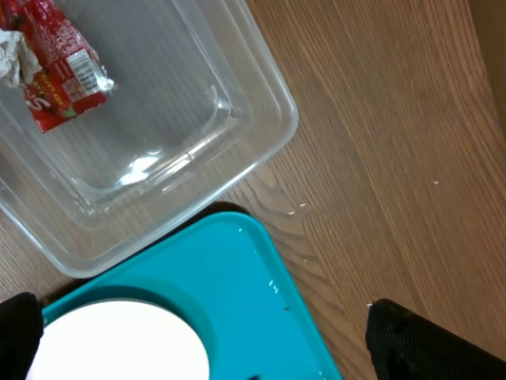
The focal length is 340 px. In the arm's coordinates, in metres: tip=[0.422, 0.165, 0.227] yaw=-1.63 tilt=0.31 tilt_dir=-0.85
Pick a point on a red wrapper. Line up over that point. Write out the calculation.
Red wrapper: pixel (67, 90)
Going straight down, the gripper lands at: (150, 168)
Gap right in the image ≈ -0.063 m
Gap up in the image ≈ 0.067 m
Image right, in the arm's axes = (cos(yaw), sin(yaw)) = (cos(-1.63), sin(-1.63)) = (-0.059, -0.998)
Image up, in the arm's axes = (-sin(yaw), cos(yaw)) = (0.998, -0.059)
Move = gap right * image right + gap up * image up = -0.063 * (-0.059, -0.998) + 0.067 * (0.998, -0.059) = (0.071, 0.059) m
Goal = tip + move = (0.422, 0.165) + (0.071, 0.059) = (0.493, 0.224) m
Distance to move = sqrt(0.071^2 + 0.059^2) = 0.092 m
Lined up to begin with (within 0.02 m)? 0.092 >= 0.02, so no
